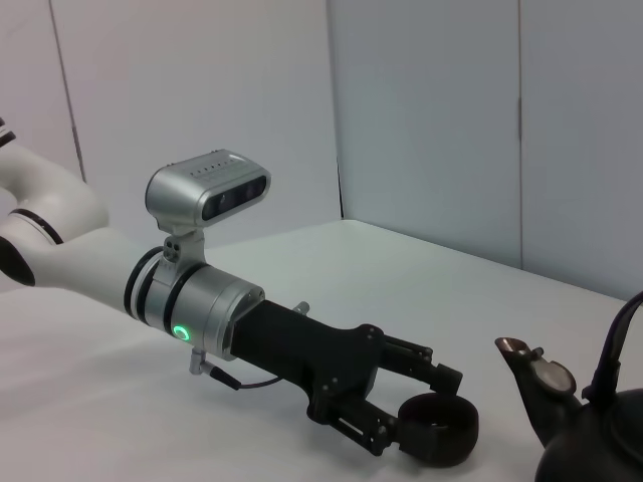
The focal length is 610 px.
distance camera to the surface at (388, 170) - 37 inches
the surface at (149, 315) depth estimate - 17 inches
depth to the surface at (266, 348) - 16 inches
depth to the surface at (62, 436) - 18 inches
